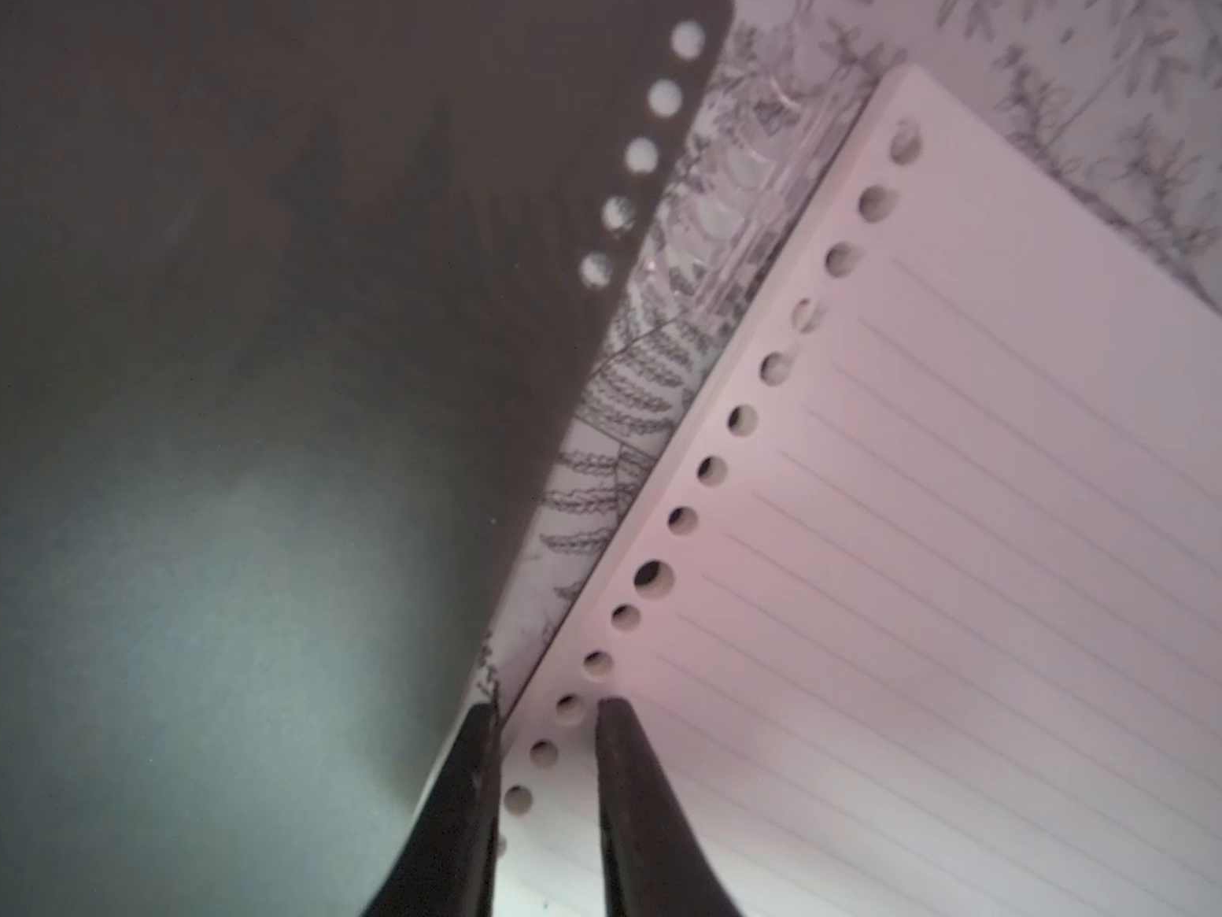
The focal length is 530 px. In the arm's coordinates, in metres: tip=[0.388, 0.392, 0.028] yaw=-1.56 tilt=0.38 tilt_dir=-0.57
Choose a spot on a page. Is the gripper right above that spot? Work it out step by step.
Page: at (946, 545)
Spot straight below the gripper: (552, 739)
Offset right in the picture ≈ 0.071 m
Offset up in the picture ≈ 0.033 m
Picture right, in the arm's axes = (cos(yaw), sin(yaw)) = (cos(-1.56), sin(-1.56)) = (0.011, -1.000)
Picture up, in the arm's axes = (-sin(yaw), cos(yaw)) = (1.000, 0.011)
Move = offset right × picture right + offset up × picture up = 0.071 × (0.011, -1.000) + 0.033 × (1.000, 0.011) = (0.034, -0.071) m
Target = tip + move = (0.388, 0.392) + (0.034, -0.071) = (0.422, 0.321) m
Length of the move = √(0.034² + (-0.071)²) = 0.079 m
Lined up (within 0.02 m)? 0.079 ≥ 0.02, so no
